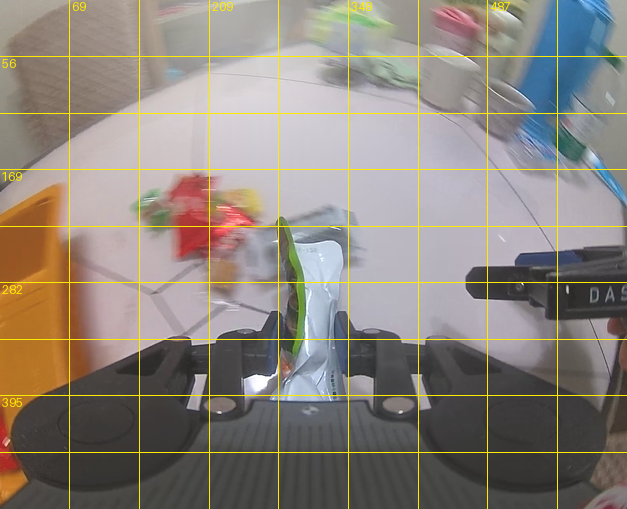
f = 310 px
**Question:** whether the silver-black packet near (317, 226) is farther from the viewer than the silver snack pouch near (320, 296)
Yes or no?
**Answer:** Yes

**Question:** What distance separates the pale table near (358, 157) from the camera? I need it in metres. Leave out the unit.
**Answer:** 0.322

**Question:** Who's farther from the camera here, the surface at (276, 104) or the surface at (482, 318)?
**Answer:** surface at (276, 104)

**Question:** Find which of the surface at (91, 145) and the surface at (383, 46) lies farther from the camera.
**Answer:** surface at (383, 46)

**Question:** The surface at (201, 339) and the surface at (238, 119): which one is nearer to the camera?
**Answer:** surface at (201, 339)

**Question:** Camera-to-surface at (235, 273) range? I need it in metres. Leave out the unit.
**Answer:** 0.220

